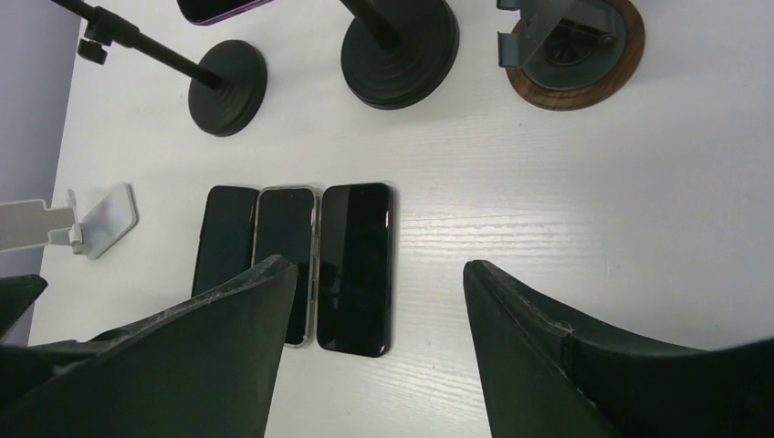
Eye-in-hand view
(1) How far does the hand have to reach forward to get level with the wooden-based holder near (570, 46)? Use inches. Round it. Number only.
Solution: 8
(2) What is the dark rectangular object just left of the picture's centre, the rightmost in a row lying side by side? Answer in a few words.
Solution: A black smartphone
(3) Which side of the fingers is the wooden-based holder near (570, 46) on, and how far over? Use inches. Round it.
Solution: 5 right
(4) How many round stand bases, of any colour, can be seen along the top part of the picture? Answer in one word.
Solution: Three
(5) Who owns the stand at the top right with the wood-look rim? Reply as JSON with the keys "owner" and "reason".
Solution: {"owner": null, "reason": "The photo doesn't show who owns the stand."}
